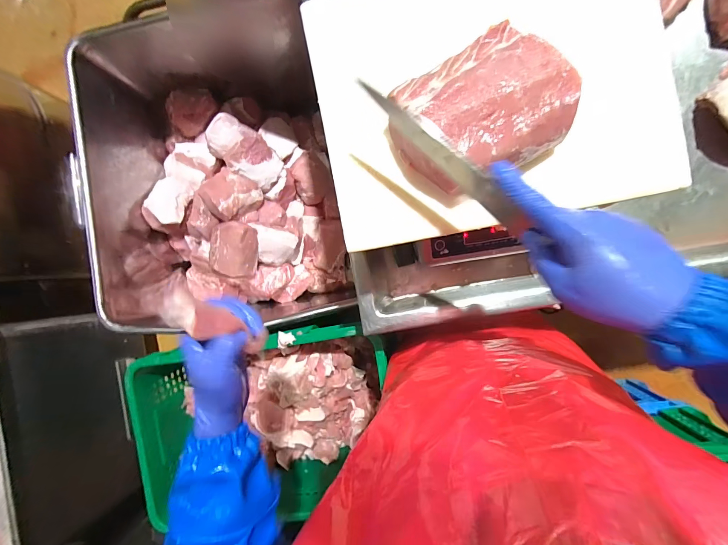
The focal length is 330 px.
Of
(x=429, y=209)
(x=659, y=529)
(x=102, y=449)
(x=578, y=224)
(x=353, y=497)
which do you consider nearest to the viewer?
(x=659, y=529)

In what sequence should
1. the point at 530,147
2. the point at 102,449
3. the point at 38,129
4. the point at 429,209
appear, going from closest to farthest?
1. the point at 530,147
2. the point at 429,209
3. the point at 102,449
4. the point at 38,129

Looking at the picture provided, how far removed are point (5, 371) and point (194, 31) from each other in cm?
103.5

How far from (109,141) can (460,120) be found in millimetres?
878

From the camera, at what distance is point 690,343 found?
0.213 meters

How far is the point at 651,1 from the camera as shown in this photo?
0.345m

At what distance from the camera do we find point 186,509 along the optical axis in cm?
31.0

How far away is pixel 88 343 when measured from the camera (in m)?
1.034

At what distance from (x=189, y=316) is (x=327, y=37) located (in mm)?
358

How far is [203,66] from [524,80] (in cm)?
105.0

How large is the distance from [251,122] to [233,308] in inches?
34.48

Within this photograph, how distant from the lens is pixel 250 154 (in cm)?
93.5

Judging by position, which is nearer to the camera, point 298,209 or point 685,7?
point 685,7

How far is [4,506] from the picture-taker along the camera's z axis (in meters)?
0.800

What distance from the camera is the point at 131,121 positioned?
0.883 m

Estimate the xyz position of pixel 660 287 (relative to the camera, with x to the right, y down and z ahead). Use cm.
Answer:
(20.0, 1.0, 22.3)

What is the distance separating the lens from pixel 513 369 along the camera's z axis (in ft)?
1.055

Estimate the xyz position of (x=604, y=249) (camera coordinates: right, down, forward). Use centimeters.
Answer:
(17.6, -1.7, 24.2)

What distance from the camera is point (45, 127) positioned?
1.292m

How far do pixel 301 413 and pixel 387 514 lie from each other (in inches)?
22.07

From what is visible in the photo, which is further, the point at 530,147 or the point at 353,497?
the point at 530,147

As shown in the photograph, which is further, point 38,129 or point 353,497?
point 38,129

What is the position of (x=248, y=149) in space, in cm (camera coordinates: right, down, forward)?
(-32.4, -34.7, 93.0)
